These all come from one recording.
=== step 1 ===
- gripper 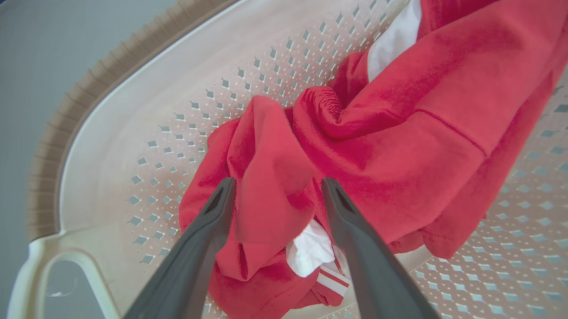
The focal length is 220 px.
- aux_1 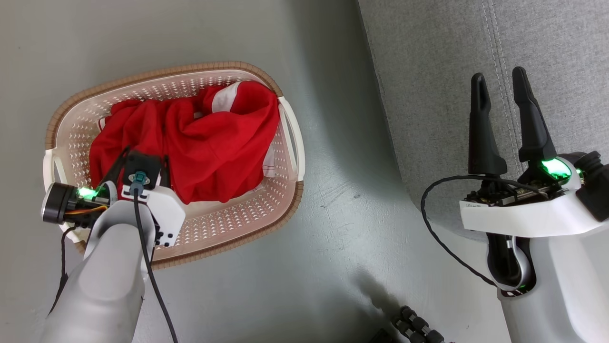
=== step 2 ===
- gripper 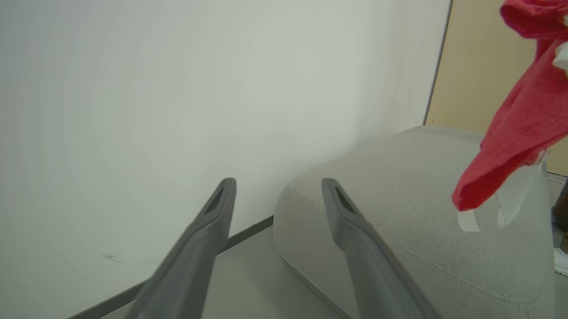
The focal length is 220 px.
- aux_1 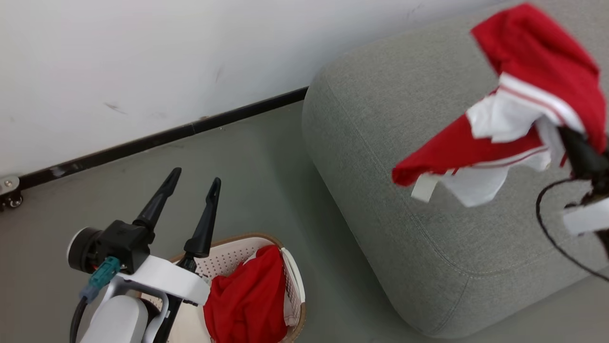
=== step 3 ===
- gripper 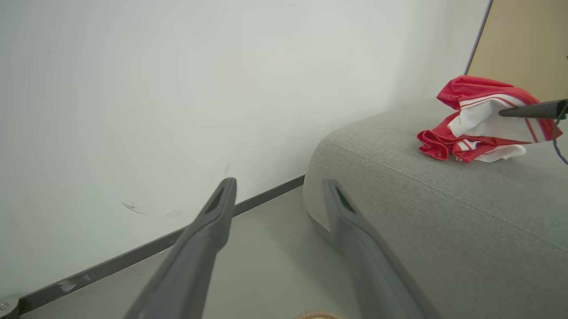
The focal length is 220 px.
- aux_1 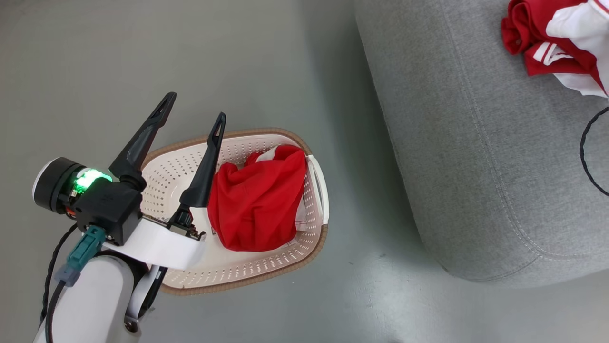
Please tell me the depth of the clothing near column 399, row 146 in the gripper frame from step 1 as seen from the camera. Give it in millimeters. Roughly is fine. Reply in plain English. Estimated at 109 millimeters.
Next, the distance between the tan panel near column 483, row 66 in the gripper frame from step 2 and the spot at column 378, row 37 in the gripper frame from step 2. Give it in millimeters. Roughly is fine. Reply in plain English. Best guess: 621 millimeters.
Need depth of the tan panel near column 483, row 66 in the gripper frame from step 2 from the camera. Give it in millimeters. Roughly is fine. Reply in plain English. Roughly 1126 millimeters from the viewpoint.
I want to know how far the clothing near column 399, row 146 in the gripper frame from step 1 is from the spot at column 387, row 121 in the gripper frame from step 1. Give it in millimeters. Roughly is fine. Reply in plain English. I get 19 millimeters.
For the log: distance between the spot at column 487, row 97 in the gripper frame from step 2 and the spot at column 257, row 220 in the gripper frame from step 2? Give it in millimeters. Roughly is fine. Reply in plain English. Looks like 1386 millimeters.
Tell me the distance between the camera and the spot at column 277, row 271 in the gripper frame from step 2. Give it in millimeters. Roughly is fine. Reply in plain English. It's 747 millimeters away.
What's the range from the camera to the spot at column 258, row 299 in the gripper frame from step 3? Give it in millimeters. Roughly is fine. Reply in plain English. The depth is 532 millimeters.
